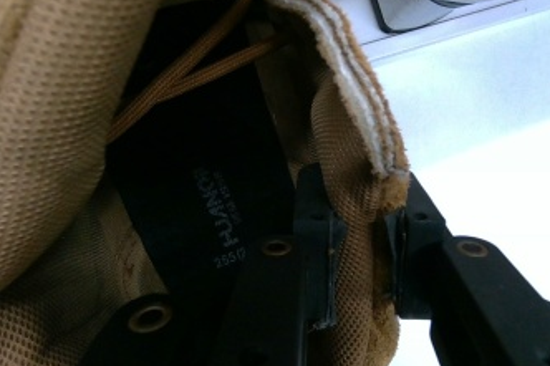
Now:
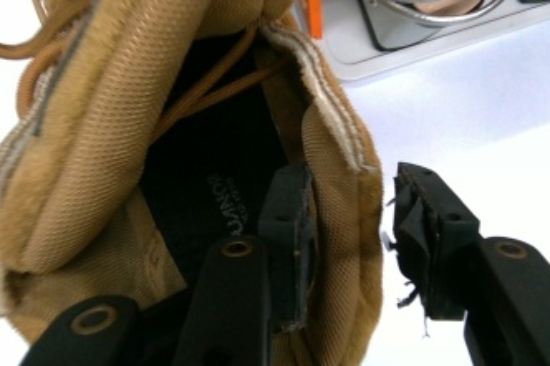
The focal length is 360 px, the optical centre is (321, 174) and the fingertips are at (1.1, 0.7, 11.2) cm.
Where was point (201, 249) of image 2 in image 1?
[187, 251]
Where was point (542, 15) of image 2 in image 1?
out of view
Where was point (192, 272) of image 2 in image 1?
[178, 277]
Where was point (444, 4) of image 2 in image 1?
out of view
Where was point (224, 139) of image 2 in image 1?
[212, 127]
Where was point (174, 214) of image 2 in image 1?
[154, 212]
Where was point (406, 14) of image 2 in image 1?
out of view
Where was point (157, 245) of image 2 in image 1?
[134, 248]
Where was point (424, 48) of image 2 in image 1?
[433, 32]
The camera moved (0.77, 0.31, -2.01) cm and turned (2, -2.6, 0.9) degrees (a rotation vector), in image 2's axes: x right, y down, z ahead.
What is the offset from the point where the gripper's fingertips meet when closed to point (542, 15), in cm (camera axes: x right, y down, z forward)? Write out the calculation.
Match in image 1: out of view, so can't triangulate
Depth by eye: about 24.7 cm
Right of the camera: about 15.4 cm
Down from the camera: about -11.1 cm
From the fingertips = (right, down, depth) - fingertips = (15.4, -11.1, 24.7) - (1.1, 0.7, 11.2) = (14.3, -11.8, 13.5) cm
Is that point where the fingertips would close? no
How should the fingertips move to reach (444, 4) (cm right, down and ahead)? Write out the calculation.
Match in image 1: out of view, so can't triangulate
Depth by eye: about 17.2 cm
Right of the camera = (x - centre x) * depth / focal length = (444 - 321) * 17.2 / 360 = 5.9 cm
Down from the camera = (y - centre y) * depth / focal length = (4 - 174) * 17.2 / 360 = -8.1 cm
From the fingertips = (right, down, depth) - fingertips = (5.9, -8.1, 17.2) - (1.1, 0.7, 11.2) = (4.8, -8.8, 6.0) cm
Is that point where the fingertips would close? no
